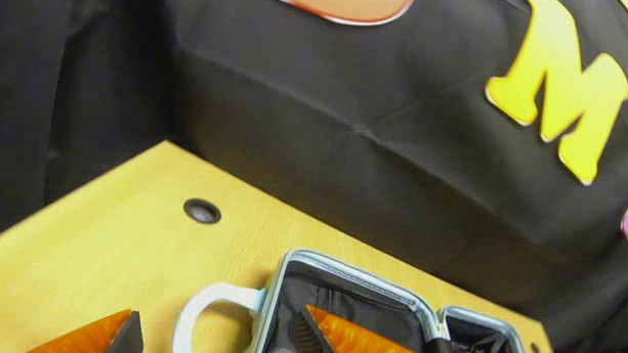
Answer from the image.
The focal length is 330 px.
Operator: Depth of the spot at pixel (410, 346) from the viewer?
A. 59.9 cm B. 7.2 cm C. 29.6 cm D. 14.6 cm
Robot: C
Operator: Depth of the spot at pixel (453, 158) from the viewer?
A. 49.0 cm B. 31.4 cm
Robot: A
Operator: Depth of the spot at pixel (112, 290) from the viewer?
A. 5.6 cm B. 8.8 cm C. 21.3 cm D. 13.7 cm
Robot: C
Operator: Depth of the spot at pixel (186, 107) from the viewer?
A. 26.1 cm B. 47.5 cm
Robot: B
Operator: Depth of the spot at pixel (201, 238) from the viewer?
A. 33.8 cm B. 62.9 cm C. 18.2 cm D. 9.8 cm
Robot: A
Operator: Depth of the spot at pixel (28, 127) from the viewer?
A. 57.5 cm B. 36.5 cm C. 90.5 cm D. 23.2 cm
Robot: B
